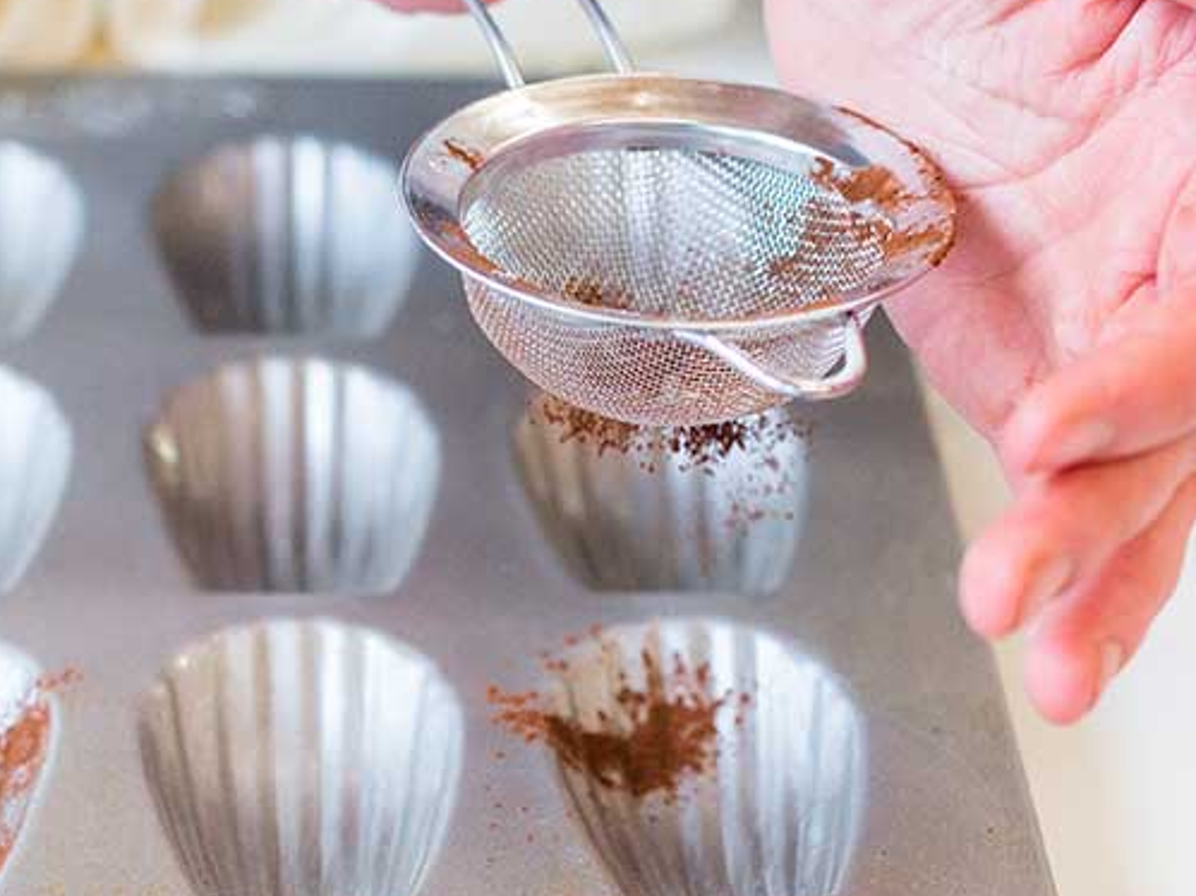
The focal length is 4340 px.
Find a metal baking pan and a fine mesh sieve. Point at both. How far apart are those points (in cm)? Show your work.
Metal baking pan: pixel (183, 796), depth ≈ 69.6 cm
Fine mesh sieve: pixel (669, 224), depth ≈ 70.2 cm
Gap across the image ≈ 12.1 cm
Depth gap = 70.2 - 69.6 = 0.6 cm
Straight-line distance = √(gap across the image² + depth gap²) = √(12.1² + 0.6²) = 12.1 cm
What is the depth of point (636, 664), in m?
0.701
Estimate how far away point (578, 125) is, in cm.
69.2
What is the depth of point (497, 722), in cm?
67.6
